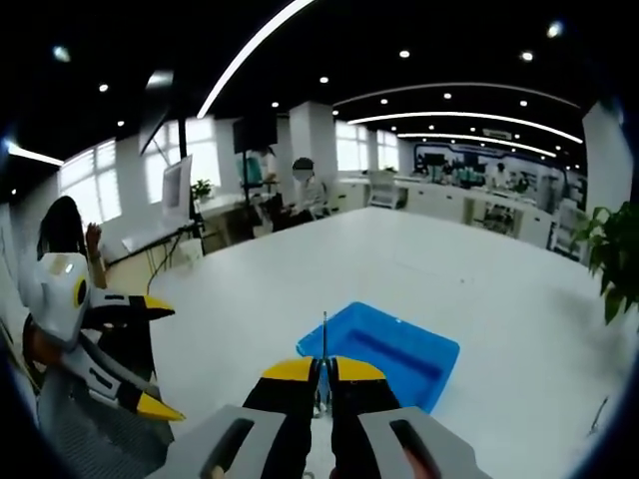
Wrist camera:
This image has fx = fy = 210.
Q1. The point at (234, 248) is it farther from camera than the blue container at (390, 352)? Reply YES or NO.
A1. YES.

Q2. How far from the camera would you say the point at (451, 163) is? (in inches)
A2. 171.1 in, roughly.

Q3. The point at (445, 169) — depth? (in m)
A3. Estimated at 4.394 m.

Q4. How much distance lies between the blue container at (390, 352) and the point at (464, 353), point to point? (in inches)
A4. Estimated: 4.7 in.

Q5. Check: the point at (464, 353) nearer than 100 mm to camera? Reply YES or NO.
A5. NO.

